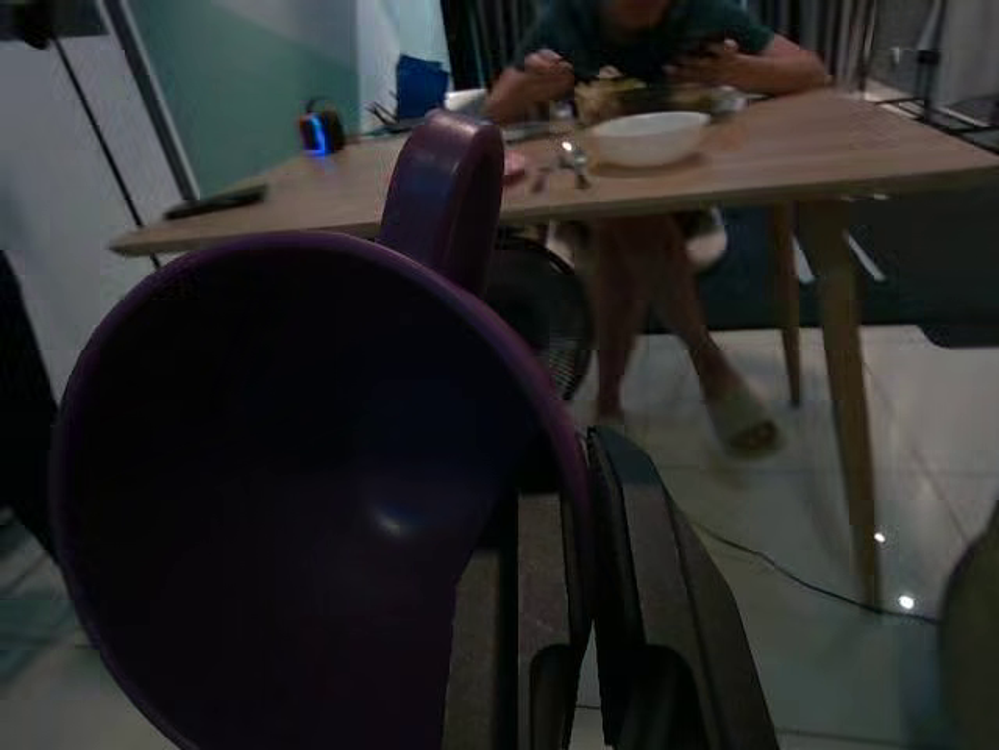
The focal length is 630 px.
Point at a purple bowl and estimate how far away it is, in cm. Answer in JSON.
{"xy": [314, 486], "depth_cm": 13.6}
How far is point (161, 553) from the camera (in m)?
0.106
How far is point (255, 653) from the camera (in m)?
0.112
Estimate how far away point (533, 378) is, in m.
0.081
